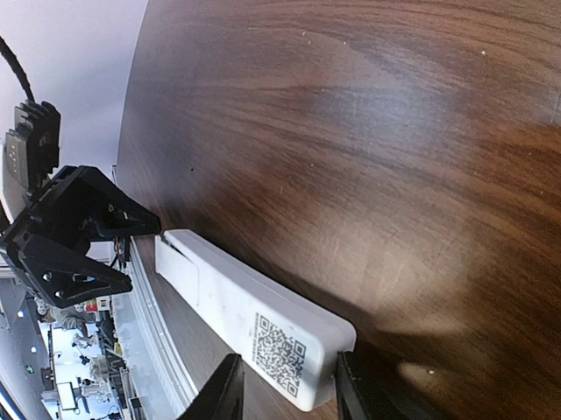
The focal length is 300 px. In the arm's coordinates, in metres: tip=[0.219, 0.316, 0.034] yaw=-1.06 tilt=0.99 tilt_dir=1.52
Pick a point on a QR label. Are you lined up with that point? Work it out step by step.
QR label: at (280, 354)
Where the gripper would land if lowered vertically: (296, 364)
Gap right in the picture ~ -0.008 m
Gap up in the picture ~ 0.001 m
Picture right, in the arm's axes = (cos(yaw), sin(yaw)) = (cos(-1.06), sin(-1.06)) = (0.489, -0.872)
Picture up, in the arm's axes = (-sin(yaw), cos(yaw)) = (0.872, 0.489)
Move = gap right * picture right + gap up * picture up = -0.008 * (0.489, -0.872) + 0.001 * (0.872, 0.489) = (-0.003, 0.007) m
Goal = tip + move = (0.219, 0.316) + (-0.003, 0.007) = (0.216, 0.323) m
Length of the move = sqrt((-0.003)**2 + 0.007**2) = 0.008 m
Lined up (within 0.02 m)? 0.008 < 0.02, so yes
